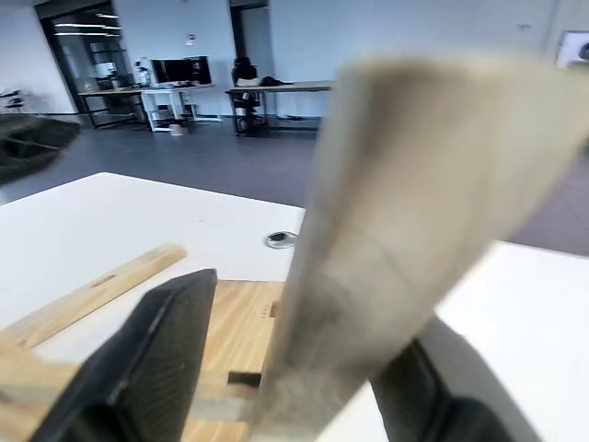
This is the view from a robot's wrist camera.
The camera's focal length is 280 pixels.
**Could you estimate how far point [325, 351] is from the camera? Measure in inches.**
Around 2.5 in.

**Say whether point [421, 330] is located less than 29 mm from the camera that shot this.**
No.

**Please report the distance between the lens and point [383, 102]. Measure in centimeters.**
Around 4.0 cm.

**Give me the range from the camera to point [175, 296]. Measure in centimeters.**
Around 7.1 cm.

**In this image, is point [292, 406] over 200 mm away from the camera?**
No.

